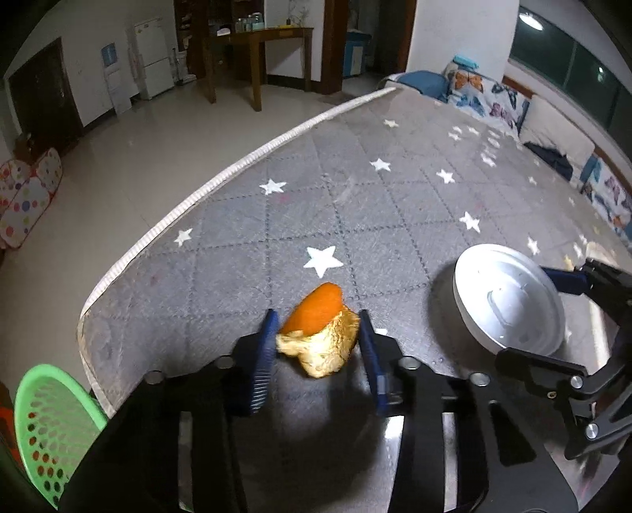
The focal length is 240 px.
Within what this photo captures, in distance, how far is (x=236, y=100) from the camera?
2099mm

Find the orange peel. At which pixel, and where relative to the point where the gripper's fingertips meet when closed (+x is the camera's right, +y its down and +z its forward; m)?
(320, 336), offset (0.001, 0.004, -0.017)

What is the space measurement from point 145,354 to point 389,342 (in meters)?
0.147

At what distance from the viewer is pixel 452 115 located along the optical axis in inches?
15.13

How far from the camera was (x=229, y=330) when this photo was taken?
0.444ft

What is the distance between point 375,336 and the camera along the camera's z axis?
9.6 cm

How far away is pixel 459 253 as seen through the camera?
0.177 metres

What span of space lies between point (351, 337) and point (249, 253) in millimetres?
93

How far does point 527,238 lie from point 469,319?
7.15 inches

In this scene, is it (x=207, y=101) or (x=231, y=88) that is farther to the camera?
(x=231, y=88)

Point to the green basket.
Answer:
(47, 426)

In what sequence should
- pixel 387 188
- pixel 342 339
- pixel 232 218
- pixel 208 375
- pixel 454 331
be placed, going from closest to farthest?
1. pixel 208 375
2. pixel 342 339
3. pixel 454 331
4. pixel 232 218
5. pixel 387 188

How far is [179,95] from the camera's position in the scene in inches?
96.64

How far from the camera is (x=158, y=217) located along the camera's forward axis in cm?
111.0

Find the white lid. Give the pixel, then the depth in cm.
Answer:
(508,300), 13.0 cm

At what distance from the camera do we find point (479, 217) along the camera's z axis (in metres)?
0.205

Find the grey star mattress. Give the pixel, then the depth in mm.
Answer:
[356,205], 200 mm

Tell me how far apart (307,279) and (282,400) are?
7.7cm

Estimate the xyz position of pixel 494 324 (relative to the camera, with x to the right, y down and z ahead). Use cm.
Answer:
(11.1, 4.4, 12.0)

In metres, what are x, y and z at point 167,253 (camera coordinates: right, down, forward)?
(-0.117, -0.002, 0.165)

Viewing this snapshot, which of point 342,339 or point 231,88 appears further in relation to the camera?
point 231,88
